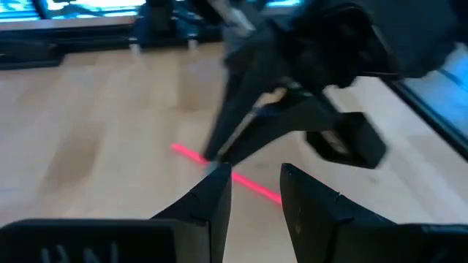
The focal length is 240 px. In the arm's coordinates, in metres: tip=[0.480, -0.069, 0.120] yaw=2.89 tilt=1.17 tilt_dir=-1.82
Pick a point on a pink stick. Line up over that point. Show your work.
Pink stick: pixel (241, 179)
Spot straight below the gripper: below the image
Gap right in the image ~ -0.004 m
Gap up in the image ~ 0.085 m
Image right, in the arm's axes = (cos(yaw), sin(yaw)) = (cos(2.89), sin(2.89)) = (-0.969, 0.249)
Image up, in the arm's axes = (-sin(yaw), cos(yaw)) = (-0.249, -0.969)
Move = gap right * image right + gap up * image up = -0.004 * (-0.969, 0.249) + 0.085 * (-0.249, -0.969) = (-0.017, -0.083) m
Target = tip + move = (0.480, -0.069) + (-0.017, -0.083) = (0.463, -0.152) m
Length of the move = sqrt((-0.017)**2 + (-0.083)**2) = 0.085 m
Lined up already (within 0.02 m)? 0.085 >= 0.02, so no
